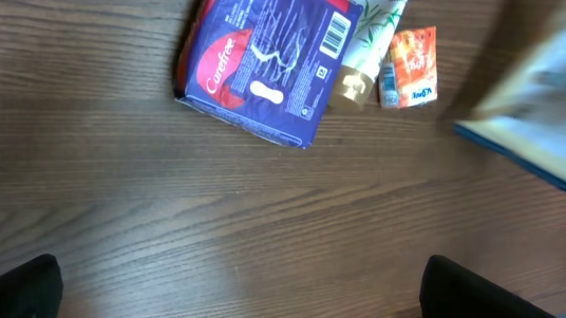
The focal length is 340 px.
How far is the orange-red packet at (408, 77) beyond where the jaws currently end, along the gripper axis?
Close to 25.4 cm.
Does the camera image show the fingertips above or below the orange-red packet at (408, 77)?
In the camera image, the fingertips are below the orange-red packet at (408, 77).
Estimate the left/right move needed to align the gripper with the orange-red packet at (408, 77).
Around 16.6 cm to the right.
